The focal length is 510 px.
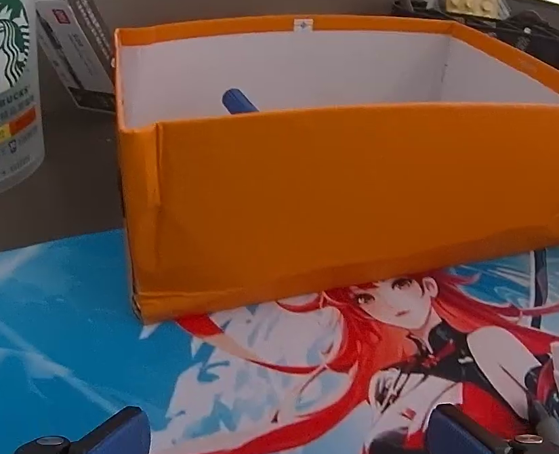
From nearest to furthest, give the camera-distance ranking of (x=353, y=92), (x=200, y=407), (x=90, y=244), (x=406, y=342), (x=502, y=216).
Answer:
(x=200, y=407)
(x=406, y=342)
(x=502, y=216)
(x=90, y=244)
(x=353, y=92)

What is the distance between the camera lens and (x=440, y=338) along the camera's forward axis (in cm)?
23.9

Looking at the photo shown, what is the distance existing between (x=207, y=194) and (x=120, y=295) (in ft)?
0.293

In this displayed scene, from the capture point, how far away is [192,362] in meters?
0.224

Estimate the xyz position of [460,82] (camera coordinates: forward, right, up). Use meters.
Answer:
(0.416, 0.158, 0.131)

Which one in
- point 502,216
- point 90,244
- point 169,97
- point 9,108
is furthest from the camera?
point 169,97

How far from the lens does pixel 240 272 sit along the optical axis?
0.237 metres

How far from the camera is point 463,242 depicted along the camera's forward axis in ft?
0.882

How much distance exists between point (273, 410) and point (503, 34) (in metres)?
0.423

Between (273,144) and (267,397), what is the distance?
10.7cm

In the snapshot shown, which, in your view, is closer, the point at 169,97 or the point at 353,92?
the point at 169,97

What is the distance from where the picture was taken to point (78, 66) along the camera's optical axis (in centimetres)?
41.9

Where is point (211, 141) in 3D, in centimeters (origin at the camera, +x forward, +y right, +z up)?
(19.7, -2.7, 3.4)

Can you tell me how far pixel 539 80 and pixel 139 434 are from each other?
1.131 feet

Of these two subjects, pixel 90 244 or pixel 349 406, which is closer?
pixel 349 406

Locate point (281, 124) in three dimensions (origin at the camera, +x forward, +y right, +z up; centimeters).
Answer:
(20.1, 0.1, 4.1)

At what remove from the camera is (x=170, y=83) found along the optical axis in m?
0.367

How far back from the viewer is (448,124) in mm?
221

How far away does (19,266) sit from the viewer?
27.7 centimetres

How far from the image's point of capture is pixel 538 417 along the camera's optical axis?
193 millimetres

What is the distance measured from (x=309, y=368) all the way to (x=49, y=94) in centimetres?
40.9

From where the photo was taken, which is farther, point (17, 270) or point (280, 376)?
point (17, 270)

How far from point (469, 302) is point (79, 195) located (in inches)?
10.64
